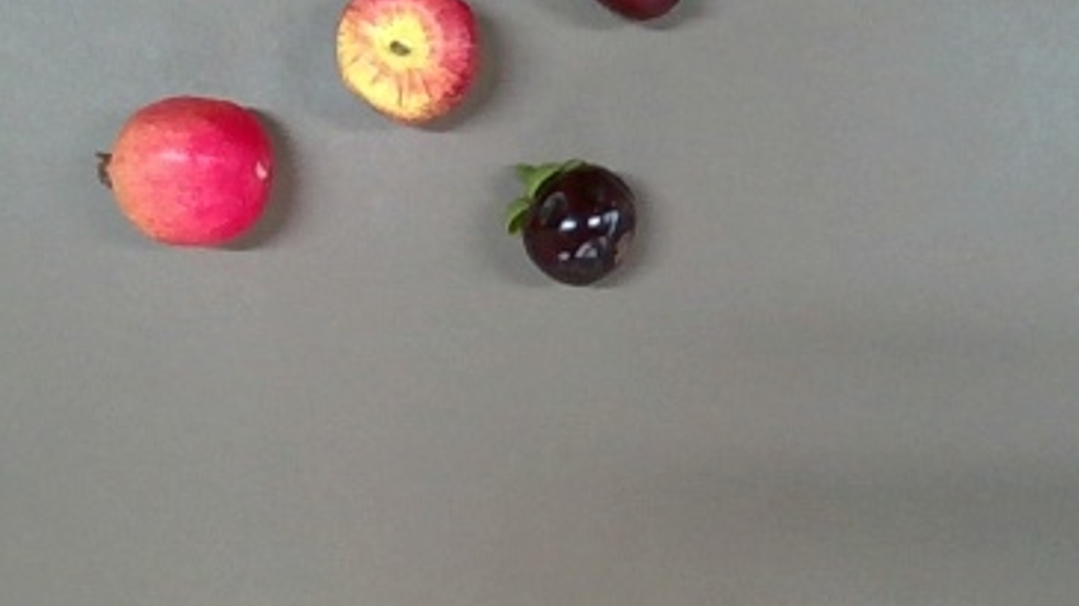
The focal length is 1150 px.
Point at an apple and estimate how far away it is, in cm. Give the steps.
Pixel: (409, 33)
Edges: (343, 10), (472, 83)
Size in pixels = √((472 - 343)² + (83 - 10)²) = 148 px
Physical size ≈ 7.0 cm
Distance from the camera = focal length · physical size / size in pixels = 1150 · 7.0 / 148 = 54.4 cm
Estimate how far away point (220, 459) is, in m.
0.643
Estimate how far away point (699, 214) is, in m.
0.613
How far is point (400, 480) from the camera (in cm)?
64.1
